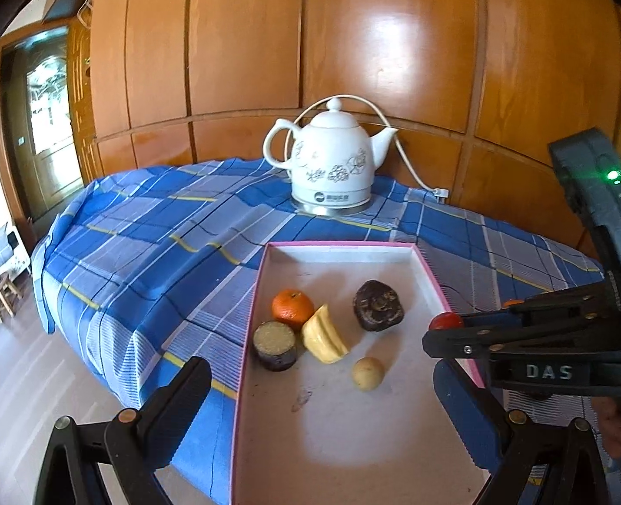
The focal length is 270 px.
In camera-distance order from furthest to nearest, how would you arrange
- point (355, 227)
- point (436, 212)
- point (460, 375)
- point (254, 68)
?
point (254, 68) > point (436, 212) > point (355, 227) > point (460, 375)

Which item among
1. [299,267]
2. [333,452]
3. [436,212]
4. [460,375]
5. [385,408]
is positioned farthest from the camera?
[436,212]

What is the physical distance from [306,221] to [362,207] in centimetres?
10.8

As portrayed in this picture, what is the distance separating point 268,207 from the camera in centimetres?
47.0

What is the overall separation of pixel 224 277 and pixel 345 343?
6.98 inches

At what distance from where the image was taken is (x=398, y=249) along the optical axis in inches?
12.77

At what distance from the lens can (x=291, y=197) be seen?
1.653 feet

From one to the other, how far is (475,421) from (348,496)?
129mm

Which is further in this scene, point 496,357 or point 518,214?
point 518,214

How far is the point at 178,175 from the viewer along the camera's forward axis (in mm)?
669

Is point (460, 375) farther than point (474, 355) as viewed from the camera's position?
No

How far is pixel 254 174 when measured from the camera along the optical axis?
0.642m

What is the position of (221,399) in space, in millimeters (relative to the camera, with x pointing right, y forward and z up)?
(-75, 187, -119)

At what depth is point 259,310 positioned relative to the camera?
25.1 cm

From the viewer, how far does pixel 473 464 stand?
0.419ft

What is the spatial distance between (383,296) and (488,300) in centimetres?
16.7

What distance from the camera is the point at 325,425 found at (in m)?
0.170

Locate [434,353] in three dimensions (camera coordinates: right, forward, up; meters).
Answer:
(0.079, 0.147, -0.063)

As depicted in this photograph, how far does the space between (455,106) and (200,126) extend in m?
0.688

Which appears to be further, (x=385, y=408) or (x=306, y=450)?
(x=385, y=408)

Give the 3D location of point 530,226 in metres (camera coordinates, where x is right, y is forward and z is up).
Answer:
(0.520, 0.476, 0.078)

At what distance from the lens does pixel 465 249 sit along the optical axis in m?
0.378

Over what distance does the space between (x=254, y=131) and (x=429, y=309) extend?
617mm
